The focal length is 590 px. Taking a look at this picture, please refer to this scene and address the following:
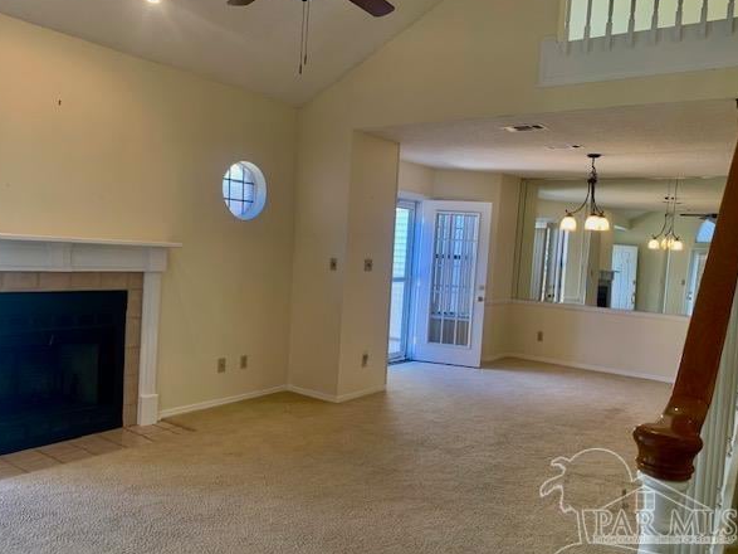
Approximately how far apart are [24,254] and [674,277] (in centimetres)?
684

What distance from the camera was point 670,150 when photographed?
532cm

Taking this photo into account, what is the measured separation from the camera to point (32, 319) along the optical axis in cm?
377

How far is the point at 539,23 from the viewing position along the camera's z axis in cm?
418

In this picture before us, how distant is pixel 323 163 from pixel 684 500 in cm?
462

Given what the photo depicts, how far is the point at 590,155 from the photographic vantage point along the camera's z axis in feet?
19.0

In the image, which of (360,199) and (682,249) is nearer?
(360,199)

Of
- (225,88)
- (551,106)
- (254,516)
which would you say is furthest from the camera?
(225,88)

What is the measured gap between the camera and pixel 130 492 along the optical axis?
318 cm

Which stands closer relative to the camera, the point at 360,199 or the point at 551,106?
the point at 551,106

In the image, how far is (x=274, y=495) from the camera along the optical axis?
325cm

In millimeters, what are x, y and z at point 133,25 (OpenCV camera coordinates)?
(-1576, -1681, 3945)

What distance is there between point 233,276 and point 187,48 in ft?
6.02

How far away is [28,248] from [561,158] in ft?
16.0

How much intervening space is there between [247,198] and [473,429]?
280cm

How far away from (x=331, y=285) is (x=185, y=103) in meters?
1.95

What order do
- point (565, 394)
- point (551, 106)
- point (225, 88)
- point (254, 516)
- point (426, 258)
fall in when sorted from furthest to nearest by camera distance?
point (426, 258)
point (565, 394)
point (225, 88)
point (551, 106)
point (254, 516)

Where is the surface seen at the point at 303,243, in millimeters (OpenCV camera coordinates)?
(-618, -314, 5553)

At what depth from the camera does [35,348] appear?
3816mm

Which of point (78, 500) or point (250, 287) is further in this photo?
point (250, 287)

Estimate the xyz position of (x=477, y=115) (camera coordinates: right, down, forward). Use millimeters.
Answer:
(818, -1223, 4475)

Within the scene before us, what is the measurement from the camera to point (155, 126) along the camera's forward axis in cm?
438

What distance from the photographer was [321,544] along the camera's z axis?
275cm
